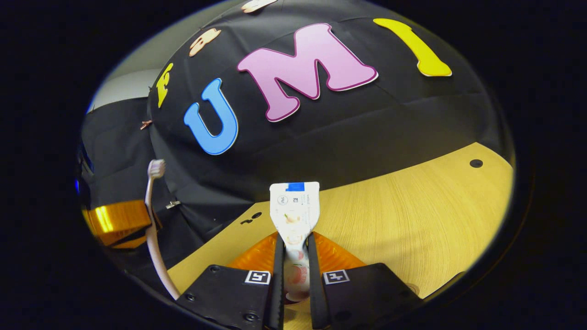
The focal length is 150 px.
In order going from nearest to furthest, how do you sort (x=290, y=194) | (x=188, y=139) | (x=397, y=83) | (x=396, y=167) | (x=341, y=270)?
1. (x=341, y=270)
2. (x=290, y=194)
3. (x=397, y=83)
4. (x=396, y=167)
5. (x=188, y=139)

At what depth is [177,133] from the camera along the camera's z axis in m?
0.59

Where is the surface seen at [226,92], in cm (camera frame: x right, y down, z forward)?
(-23.9, -31.0, 42.0)

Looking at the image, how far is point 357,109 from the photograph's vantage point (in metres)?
0.35

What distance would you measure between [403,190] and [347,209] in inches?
6.34

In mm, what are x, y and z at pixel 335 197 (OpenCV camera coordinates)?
(131, 99, 445)

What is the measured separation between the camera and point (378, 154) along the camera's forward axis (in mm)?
394

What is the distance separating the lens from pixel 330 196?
46.1cm

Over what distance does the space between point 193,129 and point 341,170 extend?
2.170 ft

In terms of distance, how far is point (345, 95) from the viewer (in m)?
0.34

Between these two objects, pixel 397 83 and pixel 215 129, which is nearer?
pixel 397 83

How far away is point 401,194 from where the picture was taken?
0.29 metres

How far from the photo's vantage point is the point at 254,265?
0.08 m

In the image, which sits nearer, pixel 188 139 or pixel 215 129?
pixel 215 129

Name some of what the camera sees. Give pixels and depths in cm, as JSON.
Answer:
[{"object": "toothpaste", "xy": [294, 215], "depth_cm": 12.8}]

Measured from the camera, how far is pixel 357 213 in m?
0.32

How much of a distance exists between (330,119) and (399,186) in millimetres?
285

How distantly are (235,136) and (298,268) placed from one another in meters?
0.52
